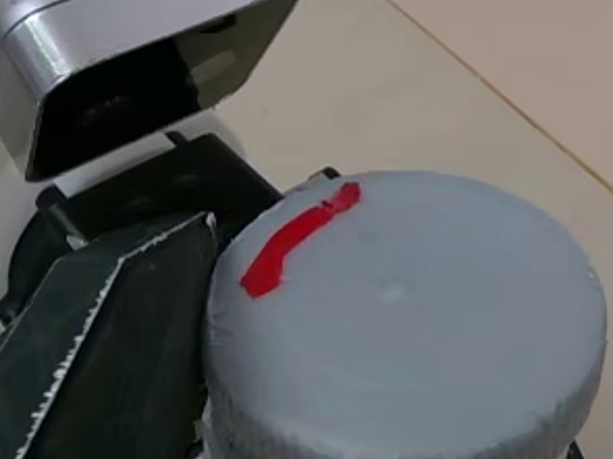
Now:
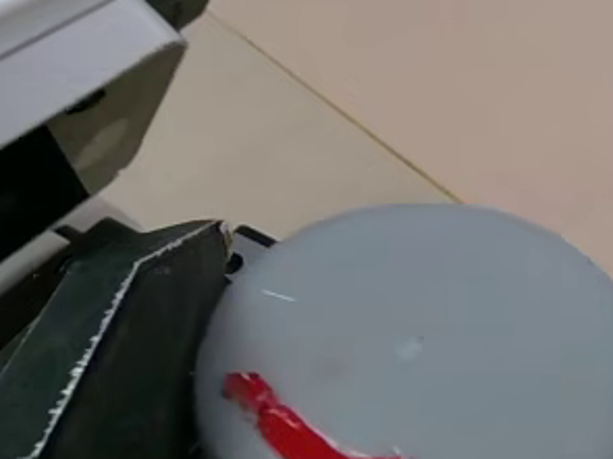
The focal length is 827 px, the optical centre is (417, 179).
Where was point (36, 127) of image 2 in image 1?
moved
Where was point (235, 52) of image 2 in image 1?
out of view
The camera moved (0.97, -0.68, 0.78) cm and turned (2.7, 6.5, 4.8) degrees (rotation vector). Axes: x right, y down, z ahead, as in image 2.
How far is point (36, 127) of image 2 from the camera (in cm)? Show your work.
Same point in image 1: it moved, so can't triangulate
Estimated depth: about 9.7 cm
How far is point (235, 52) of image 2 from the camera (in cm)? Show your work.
Same point in image 1: out of view, so can't triangulate
Estimated depth: about 51.0 cm
